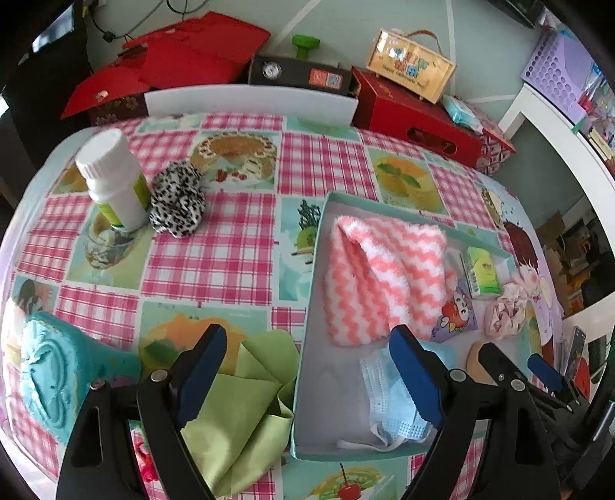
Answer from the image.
<question>Where along the depth axis is pixel (182, 172), counting from the camera? Answer in a sentence.</question>
<answer>Its depth is about 19.9 cm.</answer>
<question>For this image, determine the depth of the white bottle. Answer in a sentence.</question>
<answer>It's 14.3 cm away.</answer>
<question>Point to a blue face mask.</question>
<answer>(388, 400)</answer>
<question>From the camera, how far is the pink-and-white zigzag cloth? Tell me briefly.</question>
<answer>About 18.1 cm.</answer>
<question>depth of pixel (220, 300)
Tell me briefly.</question>
<answer>Close to 18.9 cm.</answer>
